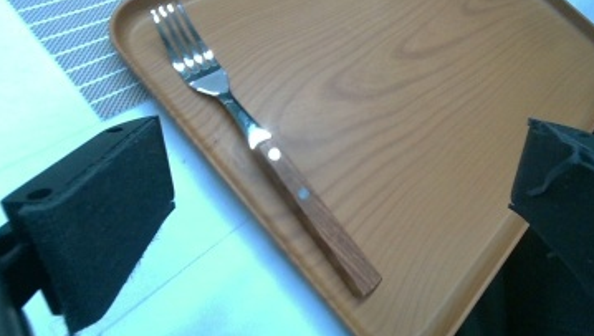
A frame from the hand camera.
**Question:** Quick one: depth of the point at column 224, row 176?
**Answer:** 19.0cm

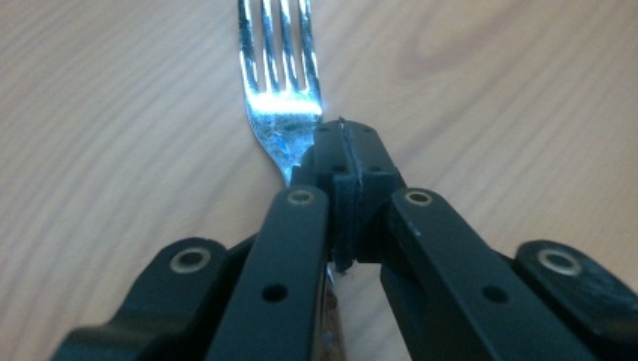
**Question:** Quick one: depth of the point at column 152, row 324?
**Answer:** 4.9cm

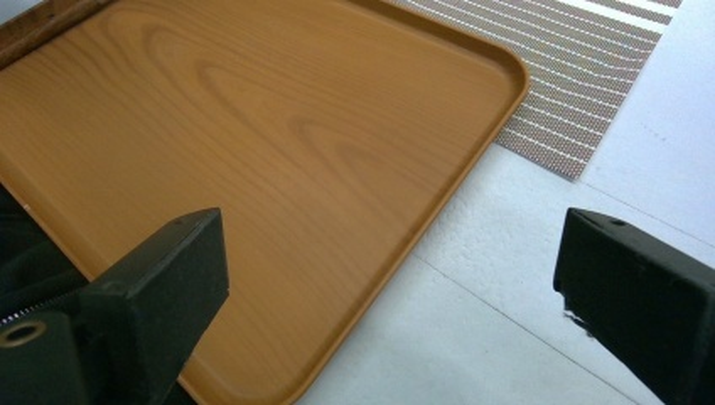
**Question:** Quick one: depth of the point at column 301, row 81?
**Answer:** 25.4cm

